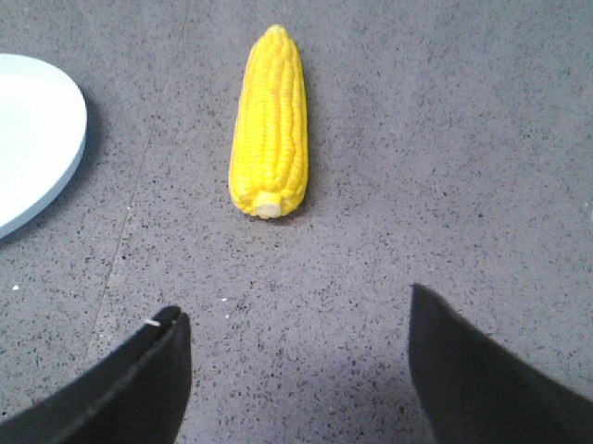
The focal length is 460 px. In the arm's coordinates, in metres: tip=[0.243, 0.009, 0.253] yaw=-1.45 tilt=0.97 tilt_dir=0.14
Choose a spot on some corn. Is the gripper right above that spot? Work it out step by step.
Corn: pixel (269, 171)
Spot straight below the gripper: (314, 435)
Error right in the picture ≈ -0.022 m
Error up in the picture ≈ 0.137 m
Picture right, in the arm's axes = (cos(yaw), sin(yaw)) = (cos(-1.45), sin(-1.45)) = (0.121, -0.993)
Picture up, in the arm's axes = (-sin(yaw), cos(yaw)) = (0.993, 0.121)
Move = error right × picture right + error up × picture up = -0.022 × (0.121, -0.993) + 0.137 × (0.993, 0.121) = (0.133, 0.038) m
New position = tip + move = (0.243, 0.009) + (0.133, 0.038) = (0.376, 0.047) m
Length of the move = √(0.133² + 0.038²) = 0.138 m
Lined up (within 0.02 m)? 0.138 ≥ 0.02, so no
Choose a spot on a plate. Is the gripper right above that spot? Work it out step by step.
Plate: pixel (42, 102)
Spot straight below the gripper: (314, 435)
Error right in the picture ≈ -0.205 m
Error up in the picture ≈ 0.238 m
Picture right, in the arm's axes = (cos(yaw), sin(yaw)) = (cos(-1.45), sin(-1.45)) = (0.121, -0.993)
Picture up, in the arm's axes = (-sin(yaw), cos(yaw)) = (0.993, 0.121)
Move = error right × picture right + error up × picture up = -0.205 × (0.121, -0.993) + 0.238 × (0.993, 0.121) = (0.212, 0.232) m
New position = tip + move = (0.243, 0.009) + (0.212, 0.232) = (0.455, 0.241) m
Length of the move = √(0.212² + 0.232²) = 0.314 m
Lined up (within 0.02 m)? 0.314 ≥ 0.02, so no
